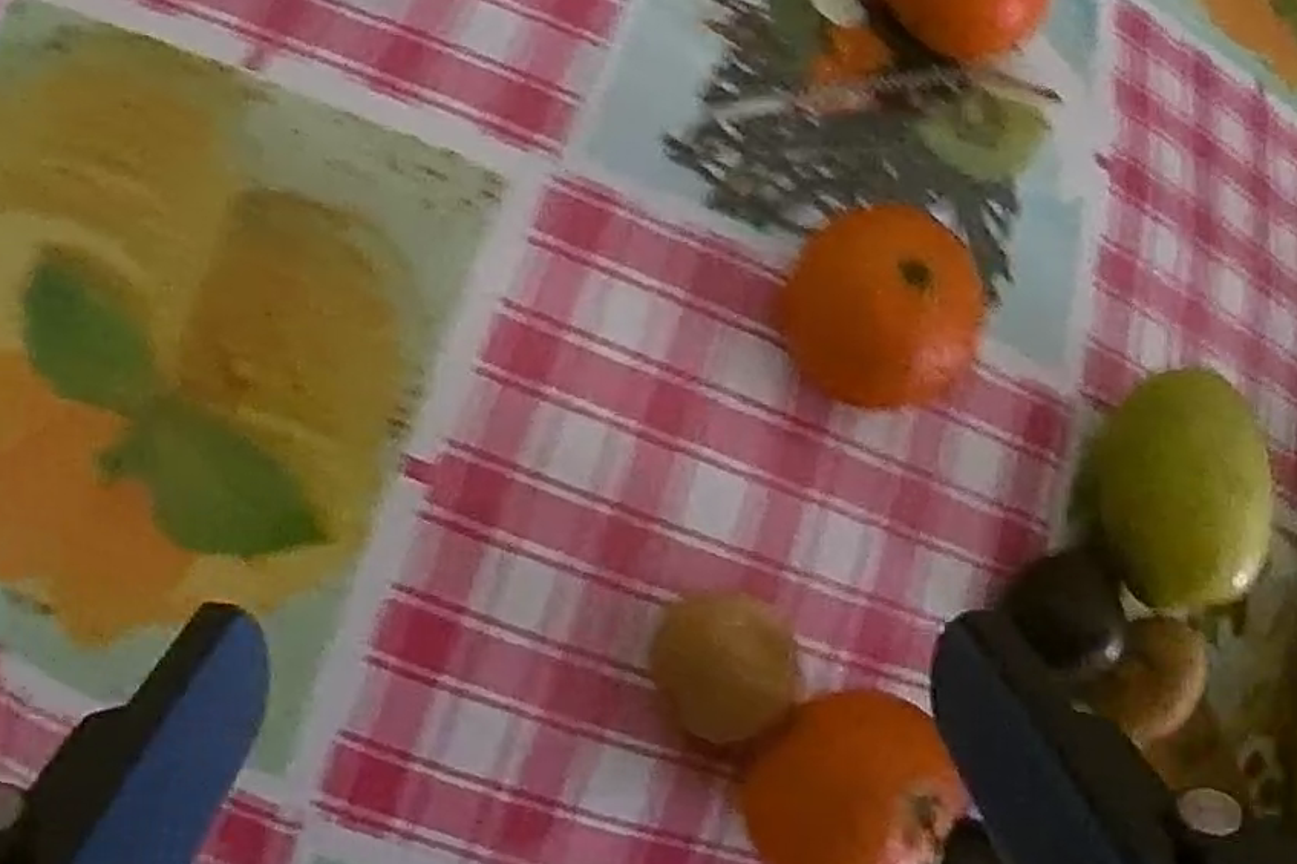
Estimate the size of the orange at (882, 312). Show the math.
Actual size ≈ 3.7 cm
Edge pixels: (839, 401), (931, 216)
Apparent size = √((931 - 839)² + (401 - 216)²) = 207 px
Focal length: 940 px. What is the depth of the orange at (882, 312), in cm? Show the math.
Depth = focal length × actual size / apparent size = 940 × 3.7 / 207 = 16.8 cm
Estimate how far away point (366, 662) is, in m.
0.15
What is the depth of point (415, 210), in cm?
16.8
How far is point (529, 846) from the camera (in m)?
0.15
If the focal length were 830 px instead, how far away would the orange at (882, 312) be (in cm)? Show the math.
Depth = focal length × actual size / apparent size = 830 × 3.7 / 207 = 14.8 cm
